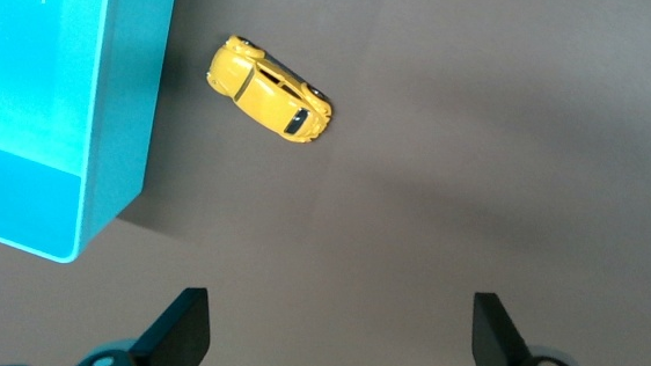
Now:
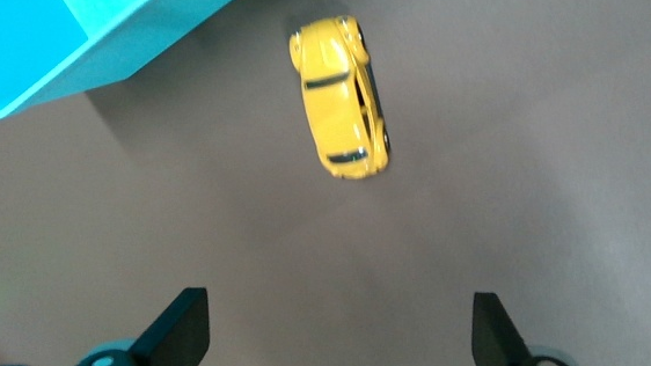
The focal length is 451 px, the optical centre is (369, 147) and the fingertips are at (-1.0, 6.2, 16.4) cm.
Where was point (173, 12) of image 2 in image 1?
[121, 120]
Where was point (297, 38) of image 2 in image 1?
[210, 76]
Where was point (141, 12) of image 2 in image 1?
[97, 135]
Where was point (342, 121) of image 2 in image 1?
[270, 101]
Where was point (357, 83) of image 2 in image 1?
[264, 71]
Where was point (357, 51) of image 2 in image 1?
[250, 52]
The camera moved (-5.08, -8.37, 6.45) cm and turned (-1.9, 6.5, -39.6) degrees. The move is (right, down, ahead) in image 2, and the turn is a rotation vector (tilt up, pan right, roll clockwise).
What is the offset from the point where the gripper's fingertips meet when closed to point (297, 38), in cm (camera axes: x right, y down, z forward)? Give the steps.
Same point in image 1: (210, 76)
Lens distortion: small
Without the rotation = (210, 76) rotated by (1.9, -6.5, 39.6) degrees = (245, -48)
Shift in y = -48 - 38 = -86 px
Pixels from centre = -48 - 147 = -195 px
Depth = (focal length · move down - pixels from centre · move ahead) / shift = (451 · (-8.37) - (-195) · 6.45) / (-86) = (-3774.87 - (-1257.75)) / (-86) = -2517.12 / (-86) = 29.3 cm
Right of the camera = (x - centre x) · depth / focal length = (297 - 369) · 29.3 / 451 = -4.7 cm
Down from the camera = (y - centre y) · depth / focal length = (38 - 147) · 29.3 / 451 = -7.1 cm
Offset = (right, down, depth) - fingertips = (-4.7, -7.1, 29.3) - (-1.0, 6.2, 16.4) = (-3.7, -13.3, 12.9) cm
Is that point where the fingertips would close? no
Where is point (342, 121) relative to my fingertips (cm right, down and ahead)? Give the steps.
Same point in image 1: (270, 101)
Lens distortion: small
Without the rotation = (270, 101) rotated by (1.9, -6.5, 39.6) degrees = (278, 14)
Shift in y = 14 - 121 = -107 px
Pixels from centre = 14 - 147 = -133 px
Depth = (focal length · move down - pixels from centre · move ahead) / shift = (451 · (-8.37) - (-133) · 6.45) / (-107) = (-3774.87 - (-857.85)) / (-107) = -2917.02 / (-107) = 27.3 cm
Right of the camera = (x - centre x) · depth / focal length = (342 - 369) · 27.3 / 451 = -1.6 cm
Down from the camera = (y - centre y) · depth / focal length = (121 - 147) · 27.3 / 451 = -1.6 cm
Offset = (right, down, depth) - fingertips = (-1.6, -1.6, 27.3) - (-1.0, 6.2, 16.4) = (-0.6, -7.8, 10.9) cm
Is that point where the fingertips would close? no
